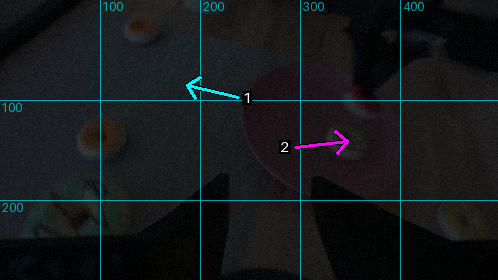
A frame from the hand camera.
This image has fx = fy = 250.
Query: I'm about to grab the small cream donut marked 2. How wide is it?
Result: About 48 mm.
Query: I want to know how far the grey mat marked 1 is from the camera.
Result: About 346 mm.
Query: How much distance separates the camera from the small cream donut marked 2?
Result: About 293 mm.
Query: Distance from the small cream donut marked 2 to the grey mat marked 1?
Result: About 221 mm.
